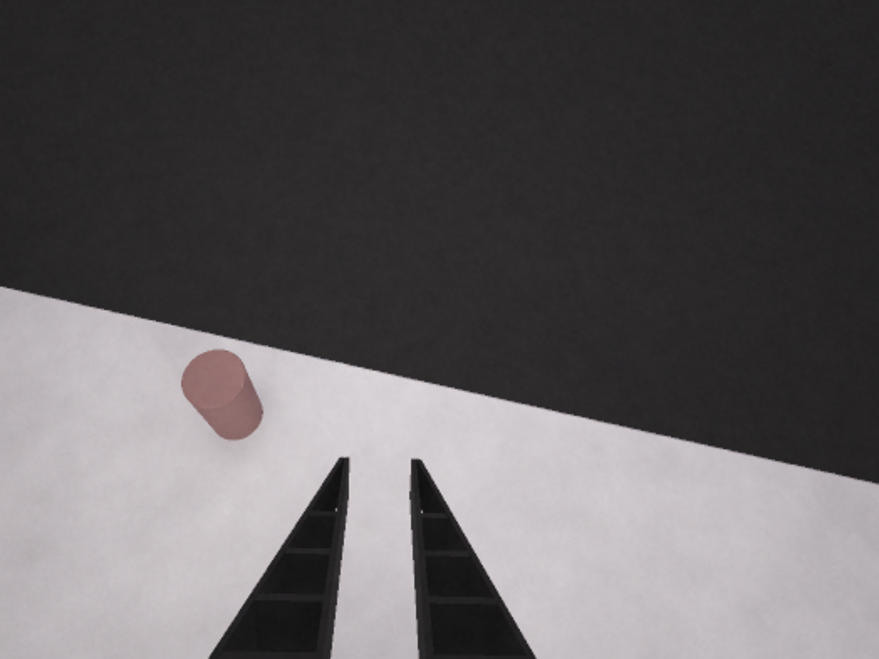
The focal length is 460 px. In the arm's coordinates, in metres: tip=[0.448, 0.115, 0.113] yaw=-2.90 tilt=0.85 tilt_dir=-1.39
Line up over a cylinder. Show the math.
Cylinder: at (223, 393)
Going straight down, the gripper lands at: (359, 525)
Offset right in the image ≈ -0.088 m
Offset up in the image ≈ 0.063 m
Image right, in the arm's axes = (cos(yaw), sin(yaw)) = (cos(-2.90), sin(-2.90)) = (-0.971, -0.239)
Image up, in the arm's axes = (-sin(yaw), cos(yaw)) = (0.239, -0.971)
Move = offset right · image right + offset up · image up = -0.088 · (-0.971, -0.239) + 0.063 · (0.239, -0.971) = (0.101, -0.040) m
Goal = tip + move = (0.448, 0.115) + (0.101, -0.040) = (0.549, 0.075) m
Length of the move = √(0.101² + (-0.040)²) = 0.109 m
Lined up already (within 0.02 m)? 0.109 ≥ 0.02, so no
